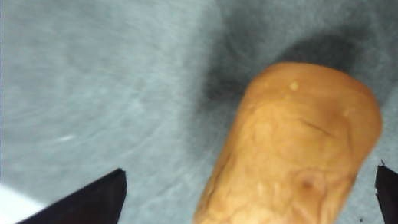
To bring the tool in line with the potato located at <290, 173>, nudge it right.
